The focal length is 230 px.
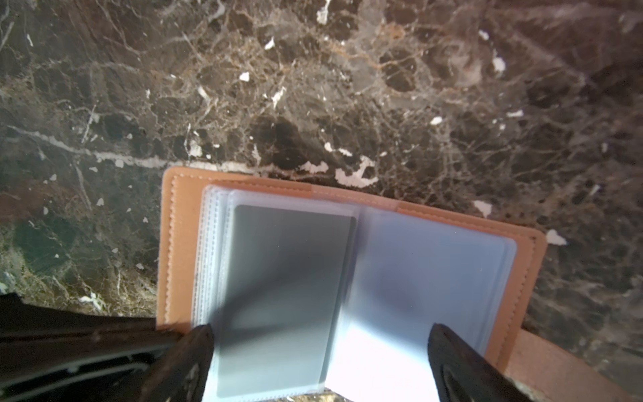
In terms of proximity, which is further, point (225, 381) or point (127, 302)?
point (127, 302)

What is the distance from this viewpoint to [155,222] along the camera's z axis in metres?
0.154

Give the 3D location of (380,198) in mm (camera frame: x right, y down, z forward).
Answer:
(30, -4, 110)

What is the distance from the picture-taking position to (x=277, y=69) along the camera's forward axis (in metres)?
0.118

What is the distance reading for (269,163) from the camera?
0.410 ft

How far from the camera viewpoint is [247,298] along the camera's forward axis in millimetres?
95

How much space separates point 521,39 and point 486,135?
0.035m

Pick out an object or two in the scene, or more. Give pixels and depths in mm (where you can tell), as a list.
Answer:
- clear sleeves (428, 271)
- open card holder (177, 244): 88 mm

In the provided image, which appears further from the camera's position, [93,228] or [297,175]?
[93,228]

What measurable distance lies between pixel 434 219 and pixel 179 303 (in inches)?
4.46

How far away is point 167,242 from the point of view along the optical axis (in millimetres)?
88

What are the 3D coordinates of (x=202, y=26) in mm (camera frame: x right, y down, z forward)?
(-66, -95, 127)

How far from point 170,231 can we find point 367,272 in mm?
85

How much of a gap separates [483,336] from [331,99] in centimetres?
12.2

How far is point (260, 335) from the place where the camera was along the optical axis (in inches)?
3.96

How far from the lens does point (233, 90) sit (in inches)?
4.97

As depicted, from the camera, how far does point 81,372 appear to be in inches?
3.05
